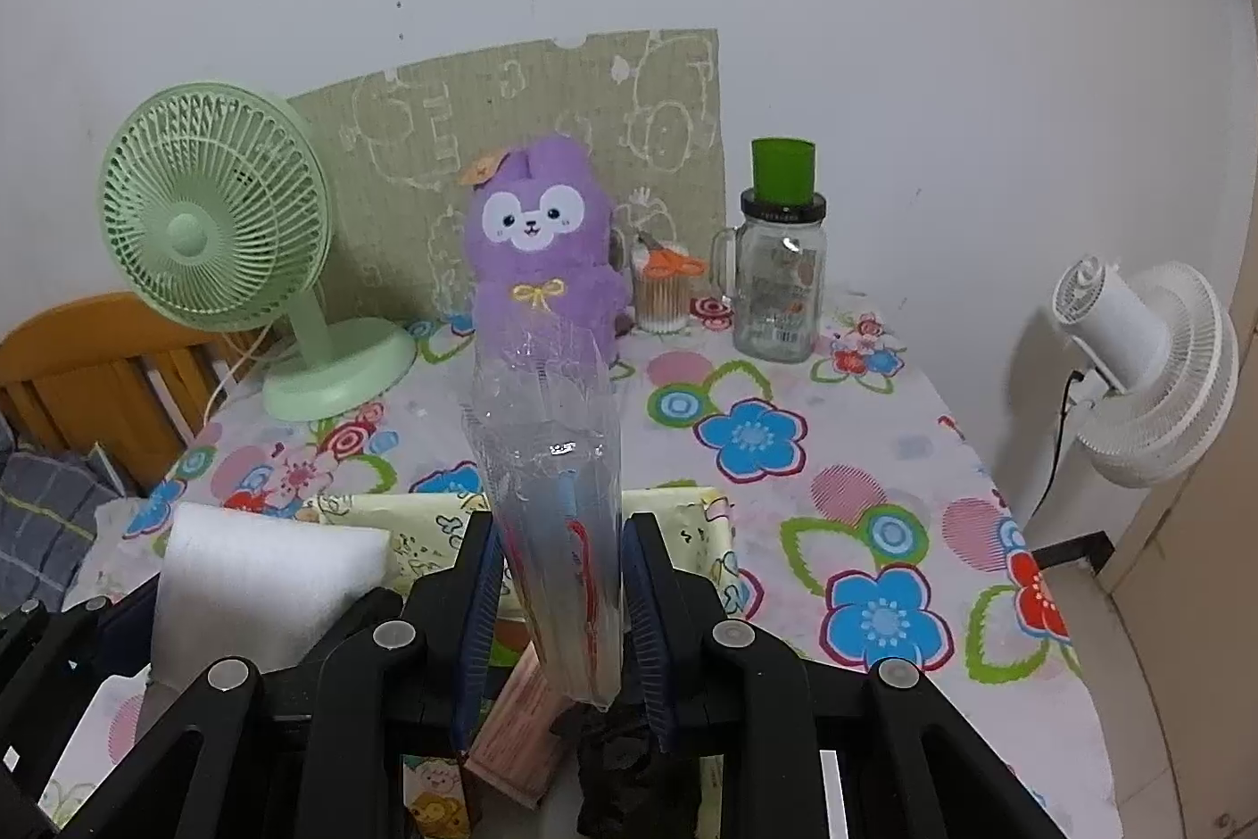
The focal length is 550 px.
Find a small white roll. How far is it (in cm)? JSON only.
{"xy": [250, 587], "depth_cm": 11.0}
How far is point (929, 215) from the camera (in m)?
0.493
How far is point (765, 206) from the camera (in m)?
0.388
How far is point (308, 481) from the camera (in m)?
0.410
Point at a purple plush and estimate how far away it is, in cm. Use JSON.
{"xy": [537, 224], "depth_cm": 45.5}
